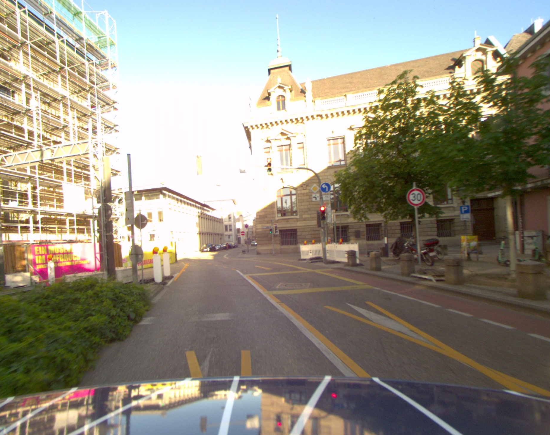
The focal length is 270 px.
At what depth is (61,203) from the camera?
60.8ft

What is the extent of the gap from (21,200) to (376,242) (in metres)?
30.8

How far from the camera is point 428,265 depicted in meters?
12.5

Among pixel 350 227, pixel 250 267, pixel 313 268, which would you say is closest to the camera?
pixel 313 268

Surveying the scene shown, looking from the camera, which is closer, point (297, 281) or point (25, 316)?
point (25, 316)

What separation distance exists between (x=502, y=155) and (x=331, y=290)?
5.27 metres

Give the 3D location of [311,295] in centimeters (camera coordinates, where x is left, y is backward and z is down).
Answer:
(-103, -805, 232)

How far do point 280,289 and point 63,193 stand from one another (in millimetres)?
19508

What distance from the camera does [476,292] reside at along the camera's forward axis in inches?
305

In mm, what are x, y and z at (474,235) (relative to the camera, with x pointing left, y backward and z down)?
(-19341, -29763, 1935)

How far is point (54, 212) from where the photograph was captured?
15.4 m

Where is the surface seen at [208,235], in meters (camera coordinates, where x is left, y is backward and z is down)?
(16.53, -63.89, 4.42)

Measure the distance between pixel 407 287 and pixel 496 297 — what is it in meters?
1.98

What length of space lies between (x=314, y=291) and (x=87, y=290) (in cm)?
631

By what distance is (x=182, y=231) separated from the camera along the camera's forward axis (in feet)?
152

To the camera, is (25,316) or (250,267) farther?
(250,267)

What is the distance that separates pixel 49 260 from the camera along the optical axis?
10.8m

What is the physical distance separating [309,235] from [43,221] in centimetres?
2405

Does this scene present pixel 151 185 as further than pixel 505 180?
Yes

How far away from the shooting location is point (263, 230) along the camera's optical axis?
3106 cm

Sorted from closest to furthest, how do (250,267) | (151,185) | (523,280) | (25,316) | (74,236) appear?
(25,316), (523,280), (250,267), (74,236), (151,185)

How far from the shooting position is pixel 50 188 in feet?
56.8

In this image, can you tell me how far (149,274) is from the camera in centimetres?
1484
